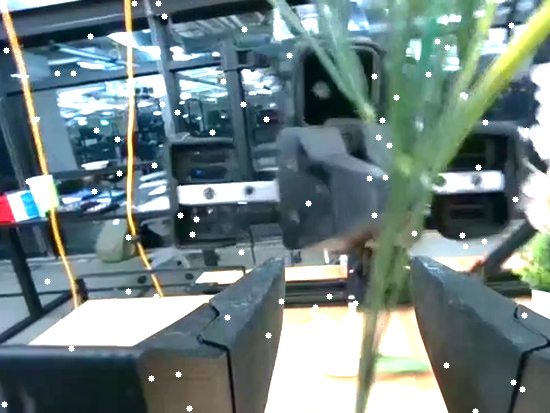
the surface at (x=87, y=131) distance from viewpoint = 347 centimeters
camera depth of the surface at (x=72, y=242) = 332 centimeters
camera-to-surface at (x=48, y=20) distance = 321 centimeters
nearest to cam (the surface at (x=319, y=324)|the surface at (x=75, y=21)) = the surface at (x=319, y=324)
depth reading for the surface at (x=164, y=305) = 41 centimeters
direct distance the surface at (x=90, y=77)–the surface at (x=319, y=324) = 352 centimeters
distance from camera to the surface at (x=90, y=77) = 338 centimeters
